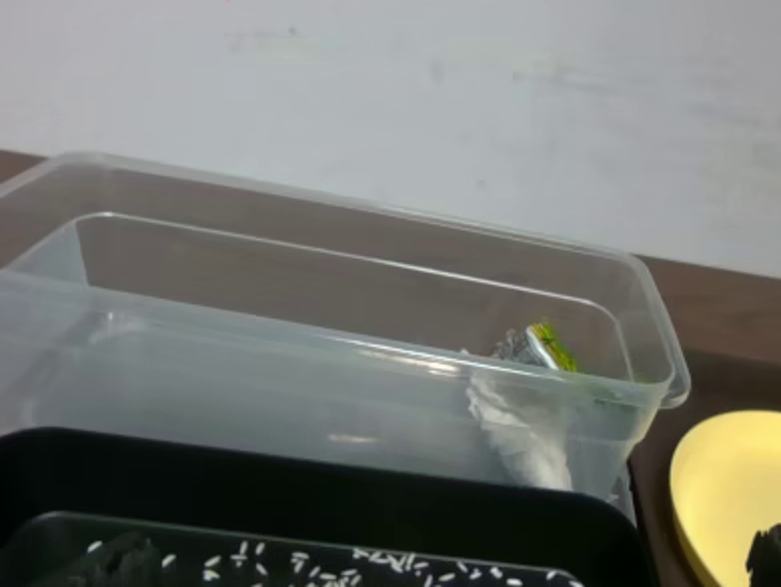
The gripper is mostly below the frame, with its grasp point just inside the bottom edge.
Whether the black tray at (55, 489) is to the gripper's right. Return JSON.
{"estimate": false}
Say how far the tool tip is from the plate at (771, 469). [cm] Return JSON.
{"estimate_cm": 33.9}
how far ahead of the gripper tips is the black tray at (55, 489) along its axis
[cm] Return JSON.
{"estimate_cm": 14.1}
